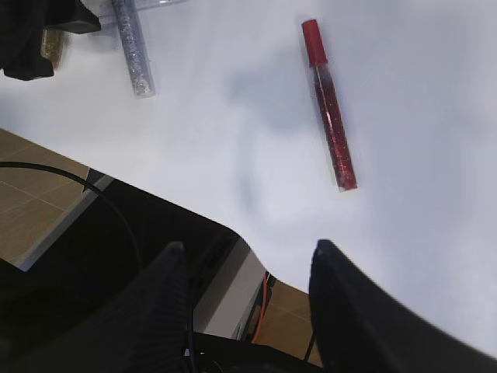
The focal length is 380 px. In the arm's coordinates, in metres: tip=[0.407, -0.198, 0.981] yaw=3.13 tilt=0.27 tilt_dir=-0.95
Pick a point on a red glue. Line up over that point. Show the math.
Red glue: pixel (330, 116)
Where the gripper would land: (279, 153)
Offset right in the picture ≈ 0.038 m
Offset up in the picture ≈ 0.030 m
Picture right, in the arm's axes = (cos(yaw), sin(yaw)) = (cos(3.13), sin(3.13)) = (-1.000, 0.012)
Picture up, in the arm's axes = (-sin(yaw), cos(yaw)) = (-0.012, -1.000)
Move = offset right × picture right + offset up × picture up = 0.038 × (-1.000, 0.012) + 0.030 × (-0.012, -1.000) = (-0.038, -0.030) m
Target = tip + move = (0.407, -0.198) + (-0.038, -0.030) = (0.369, -0.228) m
Distance to move = √((-0.038)² + (-0.030)²) = 0.048 m
Lined up already (within 0.02 m)? 0.048 ≥ 0.02, so no
